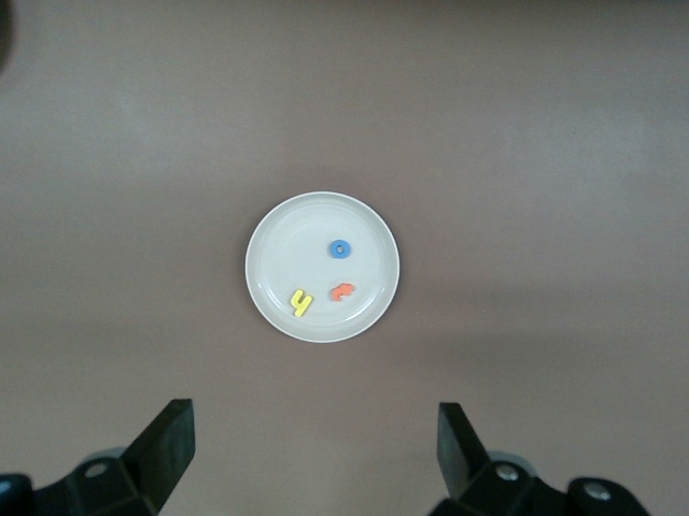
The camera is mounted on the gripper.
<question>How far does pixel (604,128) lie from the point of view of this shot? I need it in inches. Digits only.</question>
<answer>21.5</answer>
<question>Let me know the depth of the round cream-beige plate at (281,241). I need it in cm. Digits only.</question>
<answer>54.8</answer>
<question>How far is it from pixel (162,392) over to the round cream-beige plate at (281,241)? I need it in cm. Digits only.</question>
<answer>27.6</answer>
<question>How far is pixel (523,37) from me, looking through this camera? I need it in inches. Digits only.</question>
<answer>20.7</answer>
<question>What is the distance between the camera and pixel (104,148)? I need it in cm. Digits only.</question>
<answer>52.8</answer>
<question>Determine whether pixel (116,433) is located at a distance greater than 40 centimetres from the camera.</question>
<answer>Yes</answer>
